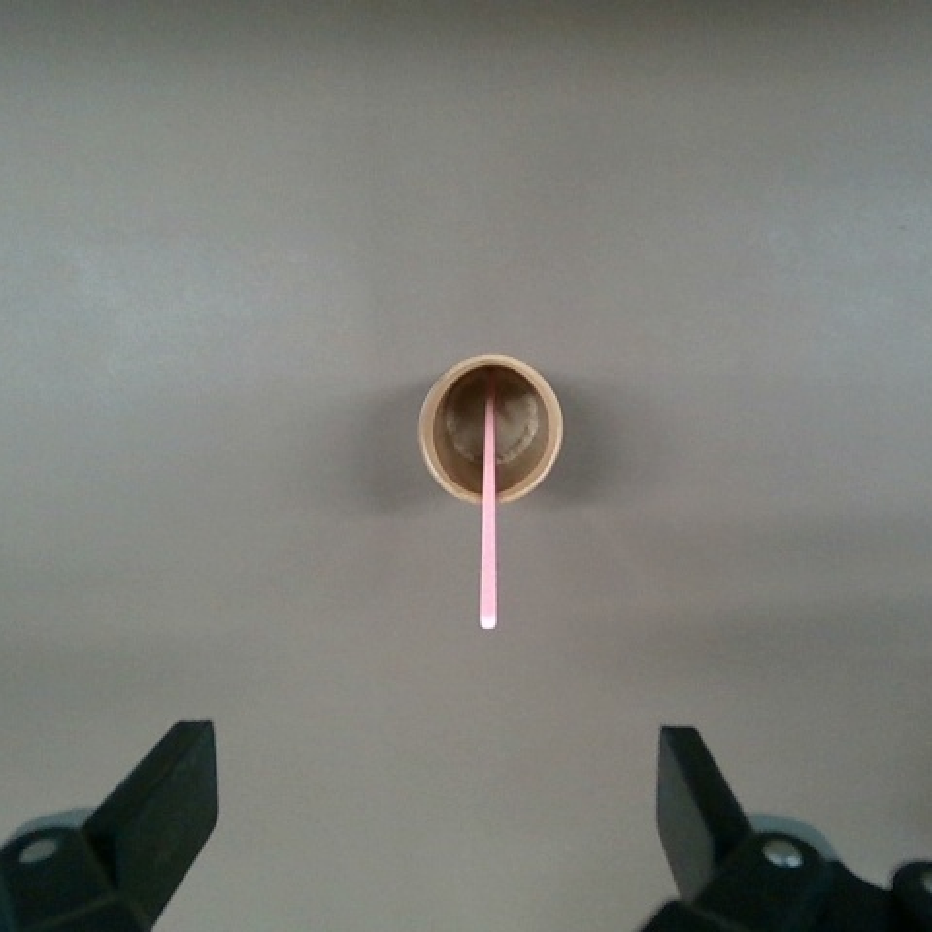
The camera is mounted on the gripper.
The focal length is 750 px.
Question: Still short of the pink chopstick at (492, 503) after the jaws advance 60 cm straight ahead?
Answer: no

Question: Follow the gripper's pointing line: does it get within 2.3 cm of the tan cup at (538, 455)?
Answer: no

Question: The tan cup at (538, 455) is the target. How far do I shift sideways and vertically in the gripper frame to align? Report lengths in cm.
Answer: 4.0 to the right, 3.4 up

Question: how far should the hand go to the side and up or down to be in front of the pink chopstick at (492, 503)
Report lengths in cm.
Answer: 1.2 to the right, 1.1 up

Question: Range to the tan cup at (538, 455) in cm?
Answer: 45.3

